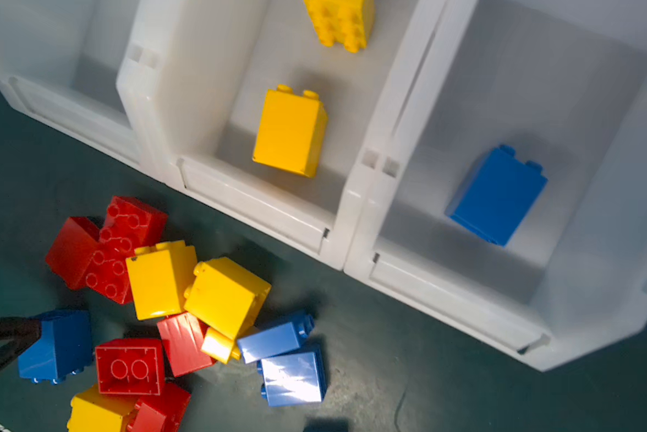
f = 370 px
If the blue lego at pixel [502, 187] and the yellow lego at pixel [293, 122] swapped places, would the blue lego at pixel [502, 187] end up farther left in the picture?
Answer:
yes
In the horizontal range covered by the yellow lego at pixel [293, 122] and the yellow brick at pixel [161, 266], is the yellow lego at pixel [293, 122] at the left or right end?
Answer:
right
If y grows downward from the top of the photo, does the yellow lego at pixel [293, 122] have a smaller y than the blue lego at pixel [502, 187]?
Answer:
yes
